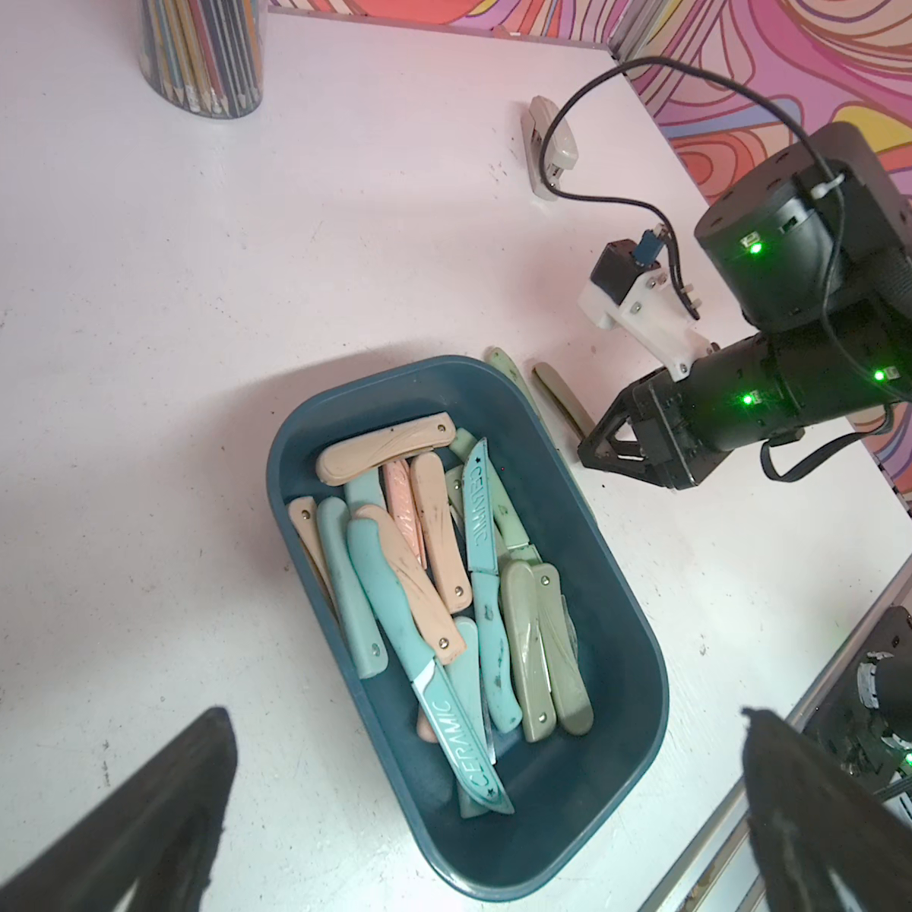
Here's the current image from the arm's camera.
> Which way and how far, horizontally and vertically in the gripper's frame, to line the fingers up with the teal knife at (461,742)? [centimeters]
You'd move 1.0 centimeters left and 16.9 centimeters down.
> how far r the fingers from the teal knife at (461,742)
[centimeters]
My estimate: 20.5 centimeters.
